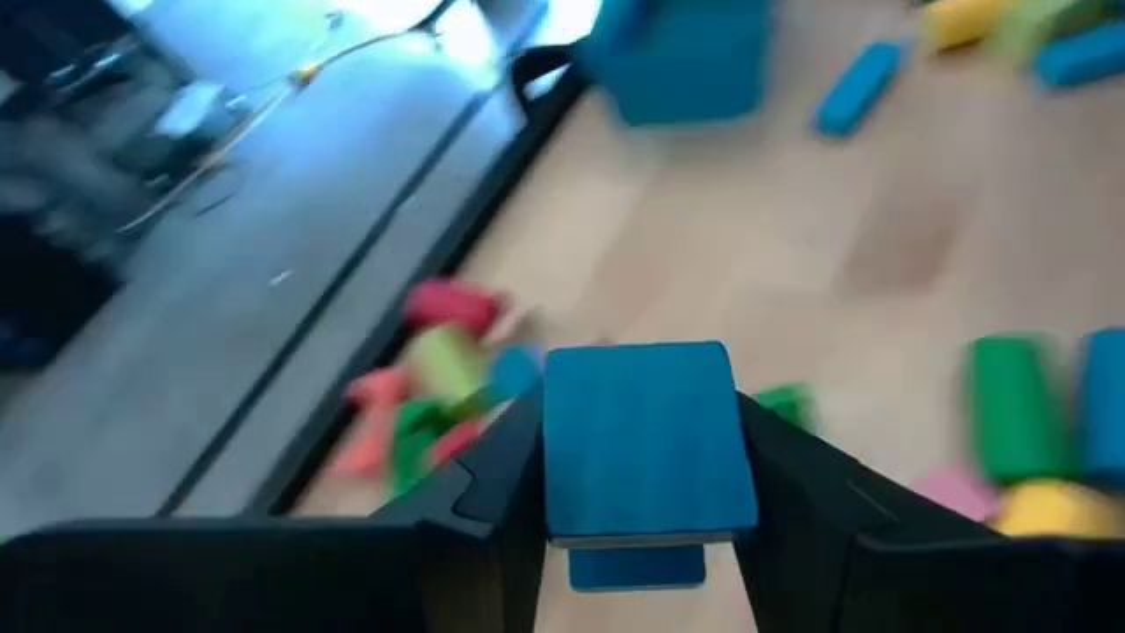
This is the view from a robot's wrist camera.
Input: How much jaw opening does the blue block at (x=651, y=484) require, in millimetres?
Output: About 28mm across.
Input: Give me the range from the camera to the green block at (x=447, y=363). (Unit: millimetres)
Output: Its depth is about 335mm.
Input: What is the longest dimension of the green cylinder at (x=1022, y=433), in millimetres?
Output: I make the green cylinder at (x=1022, y=433) about 60mm.
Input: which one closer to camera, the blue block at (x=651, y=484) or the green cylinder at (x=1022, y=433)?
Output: The blue block is nearer the lens.
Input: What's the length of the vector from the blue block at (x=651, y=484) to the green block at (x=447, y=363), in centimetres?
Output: Best guess: 26.8cm.
